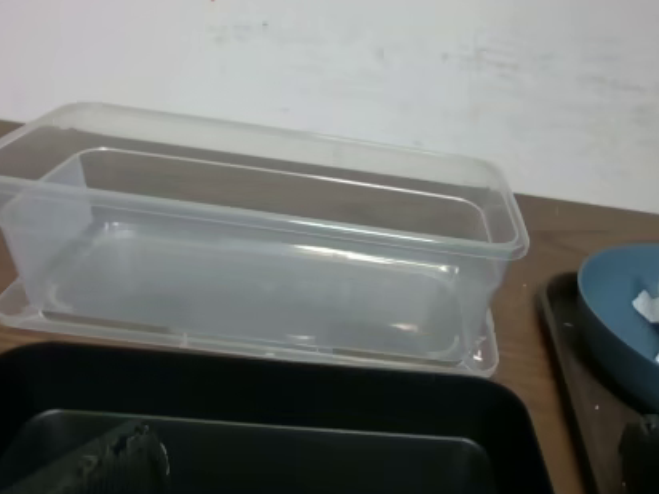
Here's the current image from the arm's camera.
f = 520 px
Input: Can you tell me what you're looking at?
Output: I see a clear plastic container resting on its lid on a wooden surface, with a black tray in front of it, a blue bowl on a dark tray to the right, and a pale wall behind.
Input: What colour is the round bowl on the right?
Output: The bowl is blue.
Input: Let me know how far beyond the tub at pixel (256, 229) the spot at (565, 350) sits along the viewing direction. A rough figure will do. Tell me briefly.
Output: 6 cm behind.
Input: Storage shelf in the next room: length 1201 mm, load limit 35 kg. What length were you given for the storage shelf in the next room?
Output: 1201 mm
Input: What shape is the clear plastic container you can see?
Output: It is rectangular, with rounded corners.
